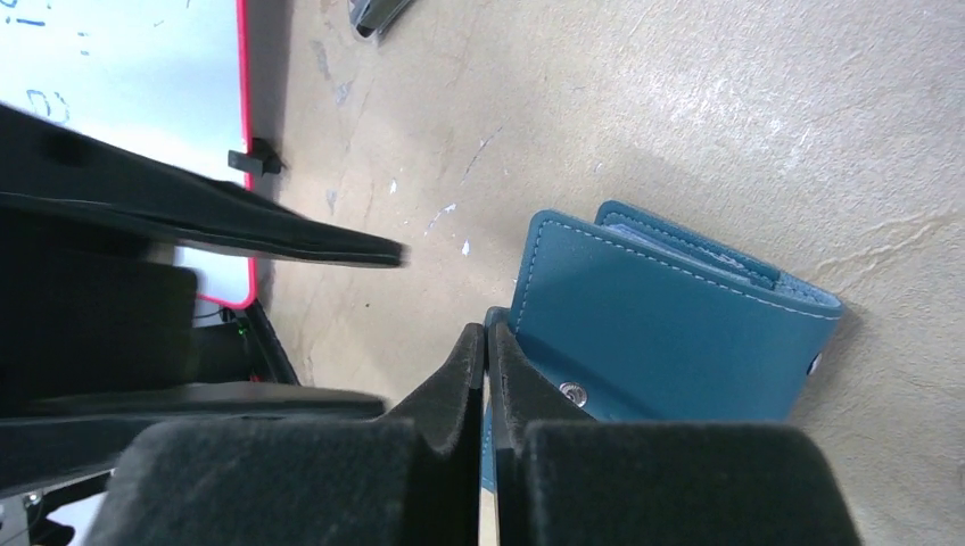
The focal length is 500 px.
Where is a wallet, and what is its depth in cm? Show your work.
Pixel: (671, 330)
Endpoints: (520, 270), (799, 392)
Size in pixels = √((799 - 520)² + (392 - 270)²) = 305 px
Actual size ≈ 7.8 cm
Distance from the camera = focal length · actual size / size in pixels = 500 · 7.8 / 305 = 12.8 cm
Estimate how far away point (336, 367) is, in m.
0.363
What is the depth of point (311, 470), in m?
0.032
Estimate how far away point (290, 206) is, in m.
0.400
